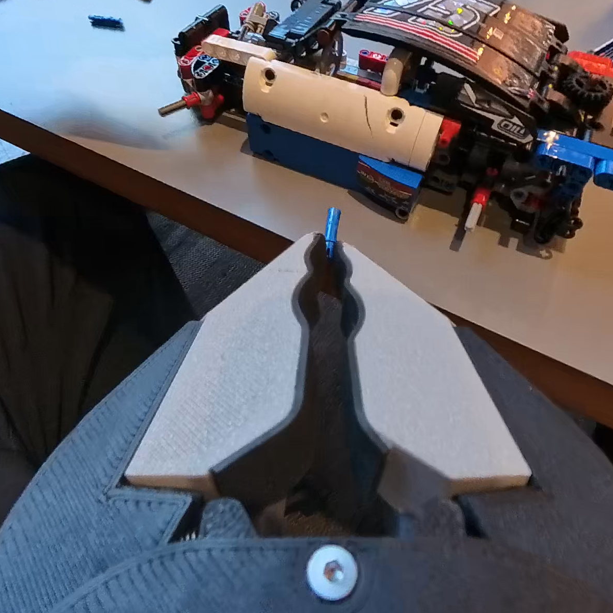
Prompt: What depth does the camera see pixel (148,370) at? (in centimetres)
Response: 8.6 centimetres from the camera.

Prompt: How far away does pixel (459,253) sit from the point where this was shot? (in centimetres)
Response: 19.4 centimetres or so.

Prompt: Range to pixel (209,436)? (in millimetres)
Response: I'd estimate 73 millimetres.

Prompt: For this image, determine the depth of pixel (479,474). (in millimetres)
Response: It's 65 millimetres away.

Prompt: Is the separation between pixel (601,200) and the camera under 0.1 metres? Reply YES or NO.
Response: NO

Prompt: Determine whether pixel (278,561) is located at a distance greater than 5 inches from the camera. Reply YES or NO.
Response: NO

